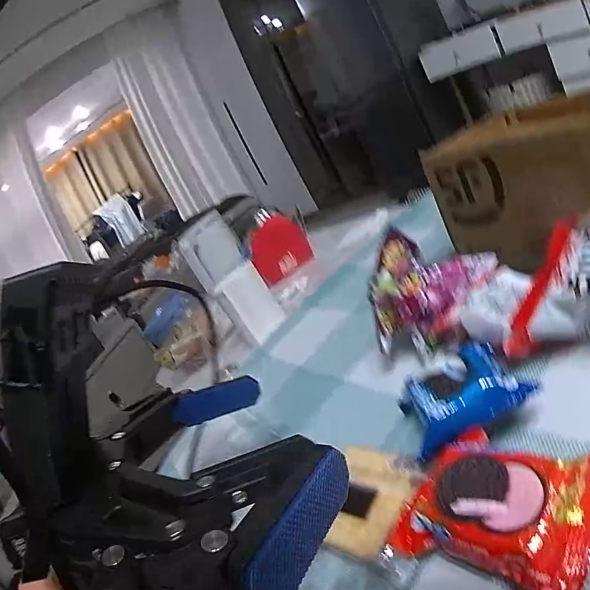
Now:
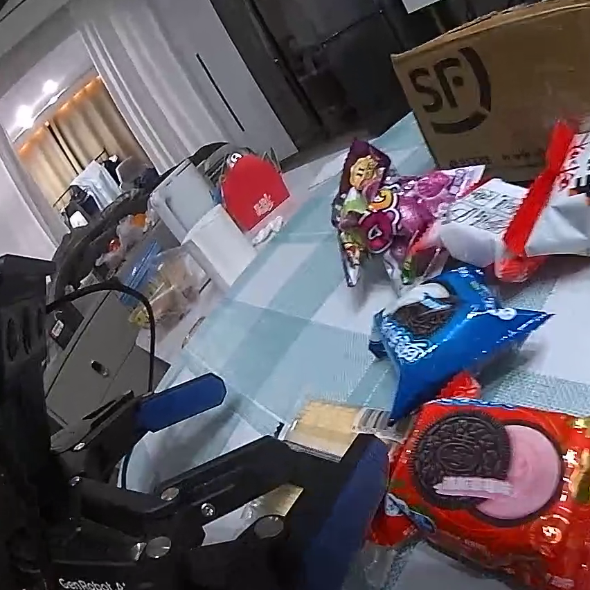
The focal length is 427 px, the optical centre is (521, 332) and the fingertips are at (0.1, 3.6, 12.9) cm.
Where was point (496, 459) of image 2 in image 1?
[498, 488]
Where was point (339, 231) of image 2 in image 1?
[374, 307]
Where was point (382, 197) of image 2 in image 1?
[411, 280]
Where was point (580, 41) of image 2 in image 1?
[577, 154]
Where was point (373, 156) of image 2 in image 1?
[402, 242]
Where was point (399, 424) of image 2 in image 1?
[426, 464]
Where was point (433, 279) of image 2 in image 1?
[453, 353]
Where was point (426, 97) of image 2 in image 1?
[448, 193]
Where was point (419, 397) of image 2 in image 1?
[442, 443]
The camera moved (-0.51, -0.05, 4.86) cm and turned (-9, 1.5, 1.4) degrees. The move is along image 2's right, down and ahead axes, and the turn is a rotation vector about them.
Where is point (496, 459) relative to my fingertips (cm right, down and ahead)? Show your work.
Match in image 1: (498, 488)
Lens distortion: too large to triangulate
Depth ≈ 11.3 cm
Right of the camera = (x - centre x) × depth / focal length = (496 - 521) × 11.3 / 427 = -0.7 cm
Down from the camera = (y - centre y) × depth / focal length = (459 - 332) × 11.3 / 427 = 3.4 cm
Offset = (right, down, depth) - fingertips = (-0.7, 3.4, 11.3) - (0.1, 3.6, 12.9) = (-0.8, -0.2, -1.6) cm
Is that point where the fingertips would close? yes
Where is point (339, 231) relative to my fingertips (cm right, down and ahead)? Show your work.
Match in image 1: (374, 307)
Lens distortion: too large to triangulate
Depth ≈ 22.4 cm
Right of the camera ≈ -10.4 cm
Down from the camera ≈ -5.8 cm
Offset = (right, down, depth) - fingertips = (-10.4, -5.8, 22.4) - (0.1, 3.6, 12.9) = (-10.5, -9.4, 9.5) cm
Is that point where the fingertips would close? no
